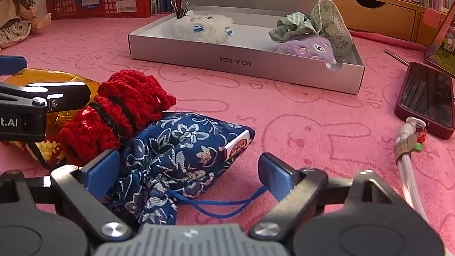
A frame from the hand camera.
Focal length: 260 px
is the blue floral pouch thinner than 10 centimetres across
Yep.
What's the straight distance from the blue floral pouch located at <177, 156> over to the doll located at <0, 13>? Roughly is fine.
62 centimetres.
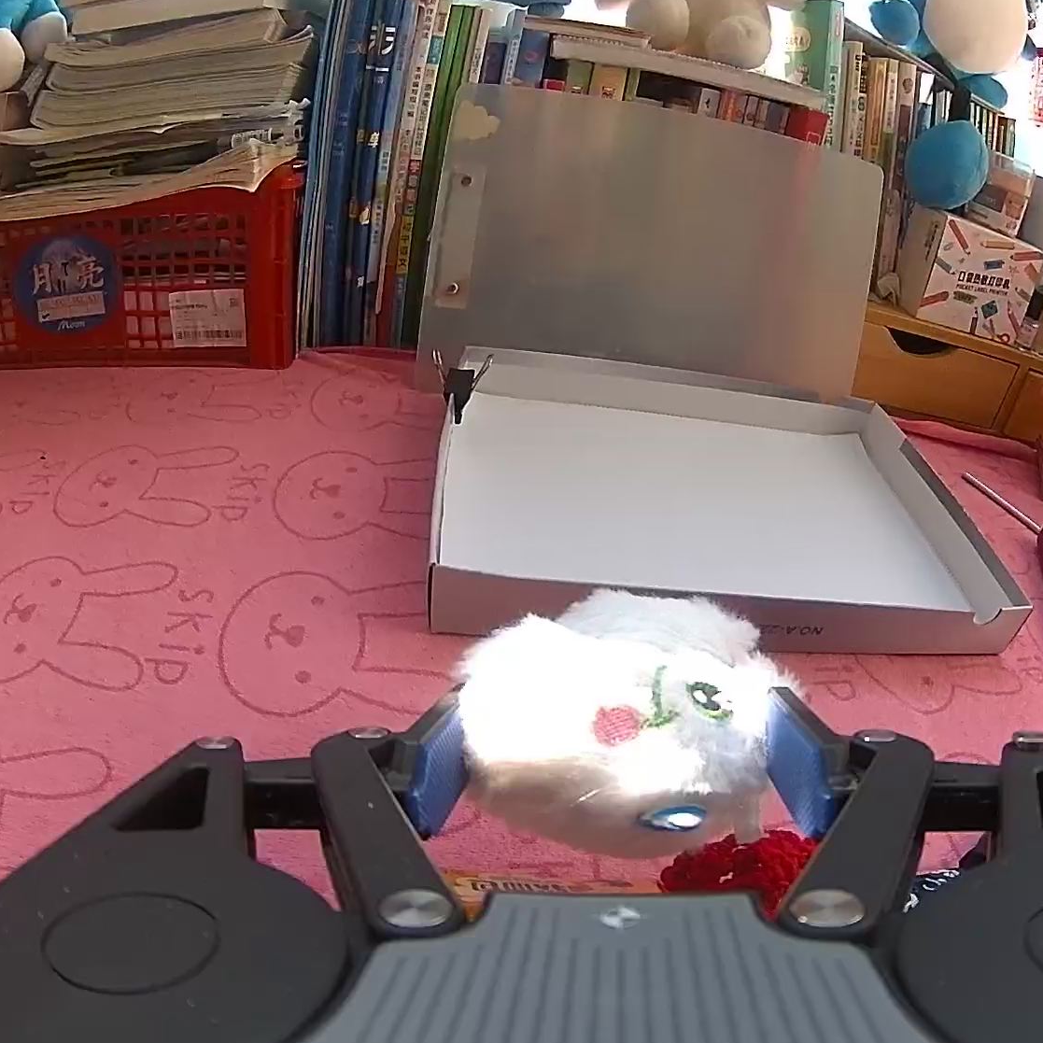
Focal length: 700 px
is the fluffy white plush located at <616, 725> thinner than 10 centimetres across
Yep.
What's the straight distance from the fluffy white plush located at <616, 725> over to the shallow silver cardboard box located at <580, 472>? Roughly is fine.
27 centimetres.
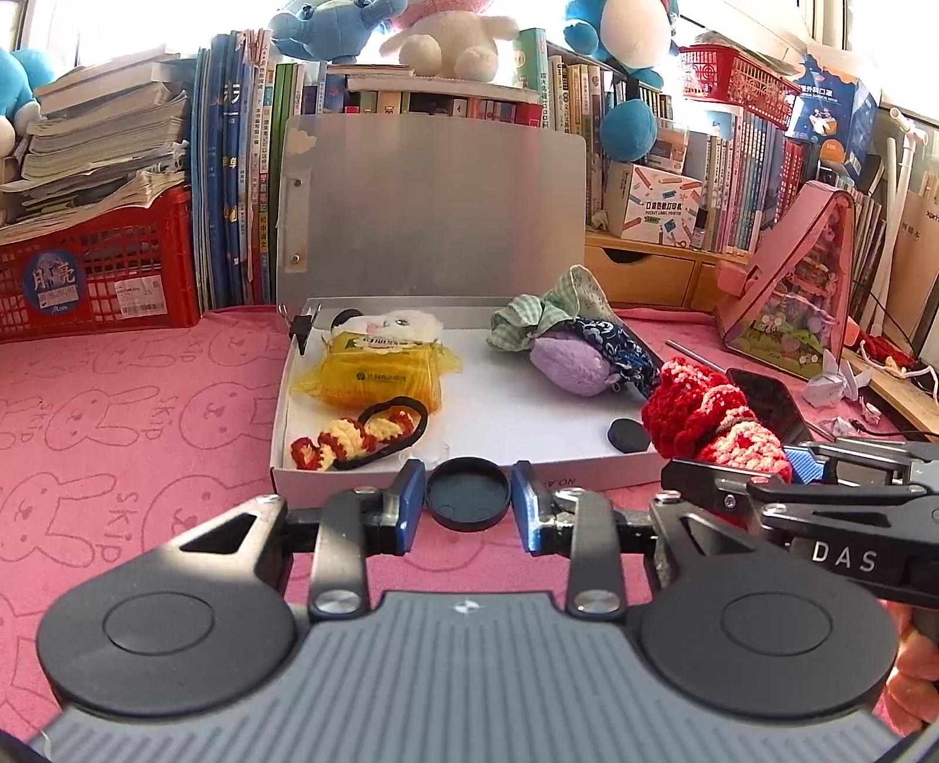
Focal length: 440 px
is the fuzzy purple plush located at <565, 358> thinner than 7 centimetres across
Yep.
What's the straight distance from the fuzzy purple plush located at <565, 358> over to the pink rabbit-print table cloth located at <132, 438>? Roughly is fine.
33 centimetres.
